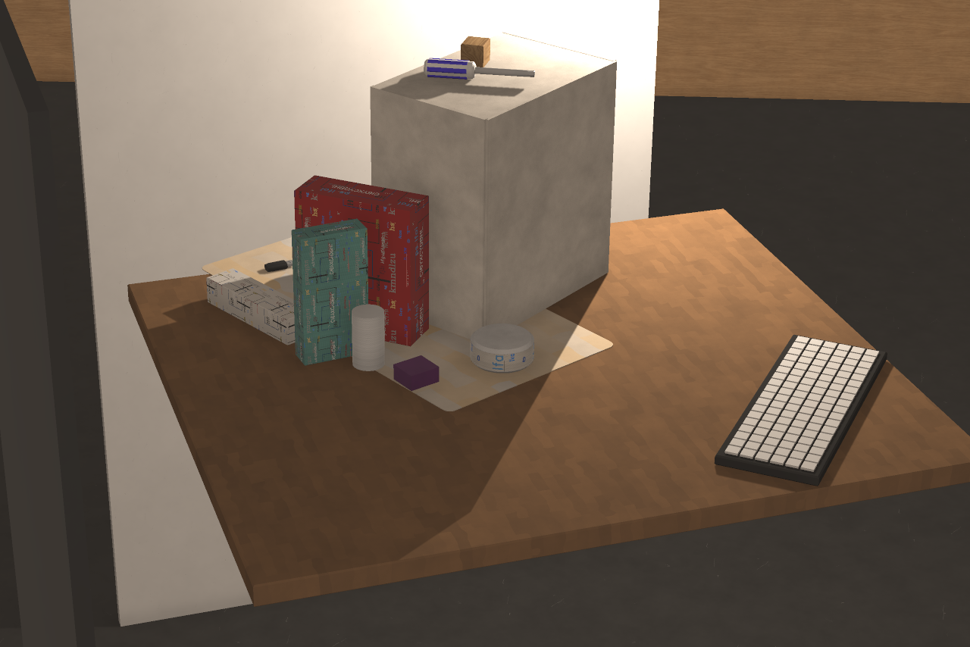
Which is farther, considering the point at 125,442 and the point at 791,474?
the point at 125,442

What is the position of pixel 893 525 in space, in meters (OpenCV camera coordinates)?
(0.767, 0.380, 3.938)

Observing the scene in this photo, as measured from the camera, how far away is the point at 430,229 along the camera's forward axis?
9.256ft

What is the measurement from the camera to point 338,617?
143.60 inches

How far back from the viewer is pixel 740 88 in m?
5.972

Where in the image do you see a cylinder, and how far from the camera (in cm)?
(367,337), 274.0 cm

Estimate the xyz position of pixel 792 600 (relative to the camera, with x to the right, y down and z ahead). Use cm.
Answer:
(54.5, 49.1, 371.1)

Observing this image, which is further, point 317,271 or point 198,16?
point 198,16

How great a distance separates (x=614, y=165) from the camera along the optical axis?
3.534 meters

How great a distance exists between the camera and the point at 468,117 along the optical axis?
270.7 centimetres

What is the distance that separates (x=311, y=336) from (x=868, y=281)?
241.8cm

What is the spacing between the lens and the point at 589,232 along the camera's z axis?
2.970 metres

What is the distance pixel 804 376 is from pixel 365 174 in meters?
0.953

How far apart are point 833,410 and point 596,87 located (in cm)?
56.8

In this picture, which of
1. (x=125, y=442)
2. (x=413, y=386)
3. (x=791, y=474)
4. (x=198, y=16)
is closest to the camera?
(x=791, y=474)

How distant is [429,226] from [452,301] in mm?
109

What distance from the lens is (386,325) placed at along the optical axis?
2.827 metres

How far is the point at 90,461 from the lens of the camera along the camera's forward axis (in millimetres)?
4119

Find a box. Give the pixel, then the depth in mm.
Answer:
(253, 304), 2858 mm
